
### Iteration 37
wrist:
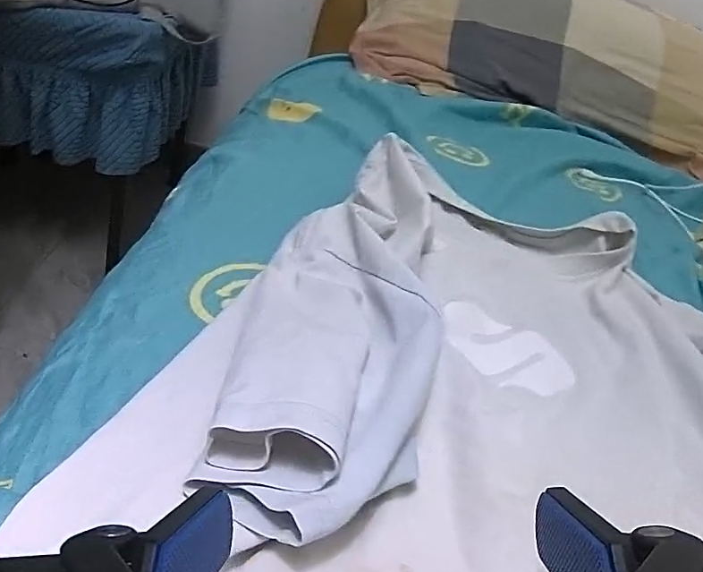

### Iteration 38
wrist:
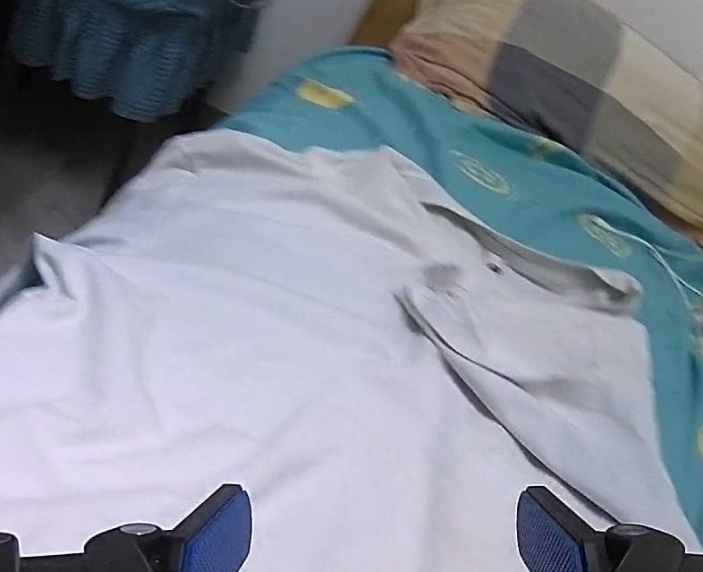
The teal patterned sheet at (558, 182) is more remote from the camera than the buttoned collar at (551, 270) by 0.263 meters.
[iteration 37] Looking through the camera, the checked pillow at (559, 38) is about 0.949 meters away.
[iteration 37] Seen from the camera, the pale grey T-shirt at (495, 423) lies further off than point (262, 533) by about 0.100 meters.
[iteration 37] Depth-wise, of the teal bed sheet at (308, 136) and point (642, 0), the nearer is the teal bed sheet at (308, 136).
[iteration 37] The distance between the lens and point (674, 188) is 0.869 meters.
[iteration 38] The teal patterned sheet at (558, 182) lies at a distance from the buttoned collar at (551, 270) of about 0.303 meters.
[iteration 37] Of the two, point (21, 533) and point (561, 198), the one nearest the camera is point (21, 533).
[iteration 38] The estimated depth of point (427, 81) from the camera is 0.892 meters.
